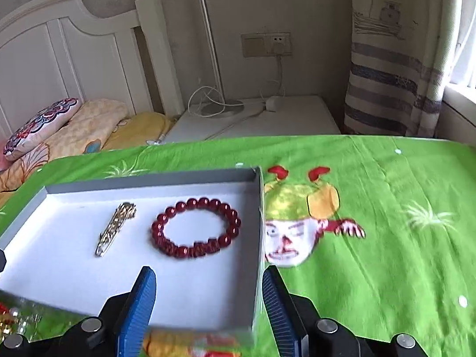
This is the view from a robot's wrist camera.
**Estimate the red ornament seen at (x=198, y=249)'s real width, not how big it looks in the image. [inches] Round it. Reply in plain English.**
The breadth of the red ornament seen at (x=198, y=249) is about 3 inches.

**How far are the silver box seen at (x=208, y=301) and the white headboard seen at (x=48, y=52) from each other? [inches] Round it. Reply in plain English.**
The segment joining the silver box seen at (x=208, y=301) and the white headboard seen at (x=48, y=52) has a length of 50 inches.

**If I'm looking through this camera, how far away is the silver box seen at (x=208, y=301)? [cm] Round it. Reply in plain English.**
The camera sees the silver box seen at (x=208, y=301) at a depth of 19 centimetres.

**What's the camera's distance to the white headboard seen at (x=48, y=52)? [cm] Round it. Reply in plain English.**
In camera coordinates, the white headboard seen at (x=48, y=52) has a depth of 91 centimetres.

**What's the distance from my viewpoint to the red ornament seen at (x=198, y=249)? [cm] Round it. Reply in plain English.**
The red ornament seen at (x=198, y=249) lies at roughly 22 centimetres from the camera.

